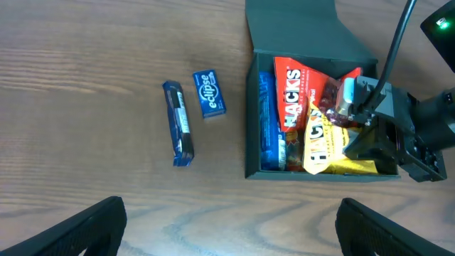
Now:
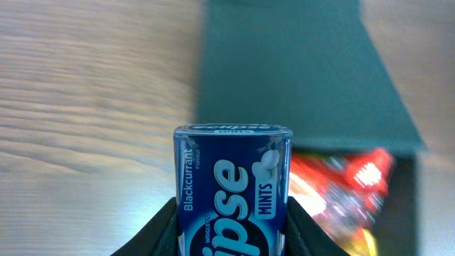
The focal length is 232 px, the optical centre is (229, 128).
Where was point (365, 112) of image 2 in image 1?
[345, 48]
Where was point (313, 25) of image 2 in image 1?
[311, 19]
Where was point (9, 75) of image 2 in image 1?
[142, 45]
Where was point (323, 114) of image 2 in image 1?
[322, 47]
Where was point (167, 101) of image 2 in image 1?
[230, 59]
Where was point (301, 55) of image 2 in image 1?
[306, 29]
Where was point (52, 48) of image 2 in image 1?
[165, 32]
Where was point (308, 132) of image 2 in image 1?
[315, 53]
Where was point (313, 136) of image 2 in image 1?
[319, 54]
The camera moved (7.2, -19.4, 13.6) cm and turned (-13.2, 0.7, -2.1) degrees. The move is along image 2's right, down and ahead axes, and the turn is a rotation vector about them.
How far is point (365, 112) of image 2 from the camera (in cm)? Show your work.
Match in image 1: (345, 48)
Lens distortion: small
Without the rotation = (345, 48) rotated by (13.2, -0.7, 2.1) degrees = (359, -12)
Parallax in y = -12 − 112 = -124 px
Pixels from centre = -12 − 128 = -140 px
Depth = (focal length × move down − pixels from centre × move ahead) ÷ parallax = (232 × (-19.4) − (-140) × 13.6) ÷ (-124) = (-4500.8 − (-1904)) ÷ (-124) = -2596.8 ÷ (-124) = 20.9 cm
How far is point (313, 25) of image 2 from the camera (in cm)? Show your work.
Match in image 1: (311, 19)
Lens distortion: small
Without the rotation = (311, 19) rotated by (13.2, -0.7, 2.1) degrees = (326, -51)
Parallax in y = -51 − 25 = -76 px
Pixels from centre = -51 − 128 = -179 px
Depth = (focal length × move down − pixels from centre × move ahead) ÷ parallax = (232 × (-19.4) − (-179) × 13.6) ÷ (-76) = (-4500.8 − (-2434.4)) ÷ (-76) = -2066.4 ÷ (-76) = 27.2 cm
